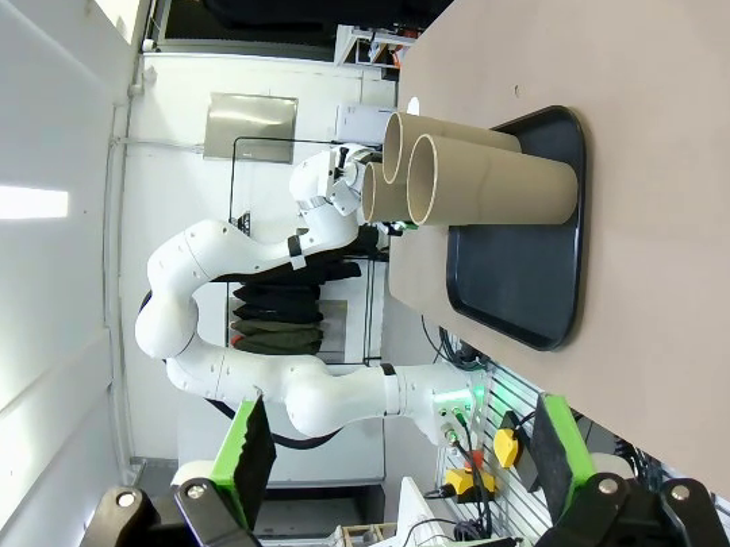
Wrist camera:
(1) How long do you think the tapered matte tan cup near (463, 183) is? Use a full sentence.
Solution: Taking its longest dimension, the tapered matte tan cup near (463, 183) measures about 17.0 cm.
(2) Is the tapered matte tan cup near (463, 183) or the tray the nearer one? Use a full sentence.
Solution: Between the tapered matte tan cup near (463, 183) and the tray, the one closer to the camera is the tapered matte tan cup.
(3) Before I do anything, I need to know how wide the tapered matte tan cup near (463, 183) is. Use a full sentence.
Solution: To grasp the tapered matte tan cup near (463, 183), the gripper must open about 7.0 cm.
